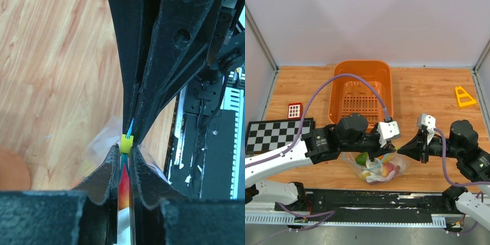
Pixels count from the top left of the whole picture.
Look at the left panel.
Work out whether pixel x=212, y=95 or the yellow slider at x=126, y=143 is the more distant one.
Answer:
pixel x=212, y=95
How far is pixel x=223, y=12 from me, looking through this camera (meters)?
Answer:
0.114 m
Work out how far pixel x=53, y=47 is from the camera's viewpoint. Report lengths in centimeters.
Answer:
47.9 cm
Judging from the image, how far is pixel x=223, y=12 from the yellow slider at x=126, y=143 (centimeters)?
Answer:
9.1 cm
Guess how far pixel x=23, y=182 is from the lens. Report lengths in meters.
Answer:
0.349 m
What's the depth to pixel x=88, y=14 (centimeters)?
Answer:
50.2 cm
